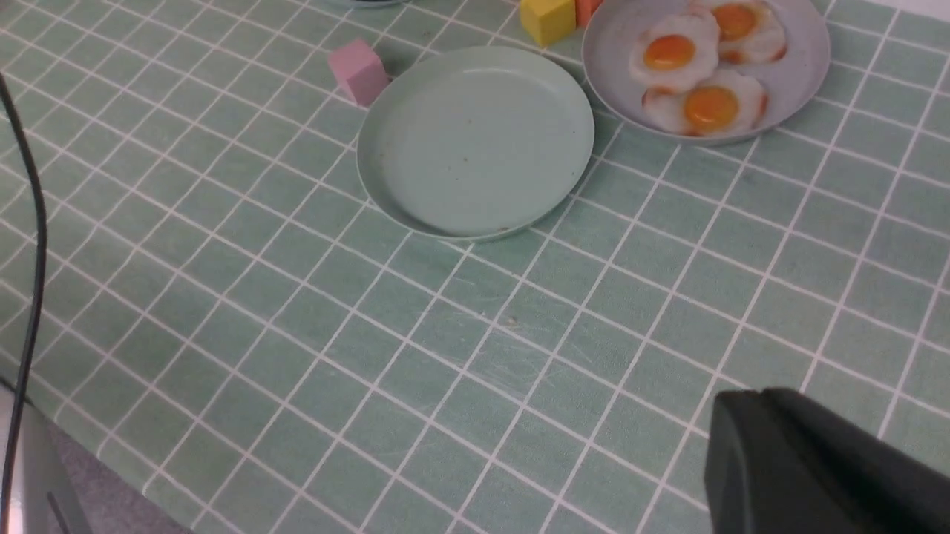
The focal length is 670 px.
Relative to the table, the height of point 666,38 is 15 mm.
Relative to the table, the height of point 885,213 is 0 mm.
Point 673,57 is 16 mm above the table.
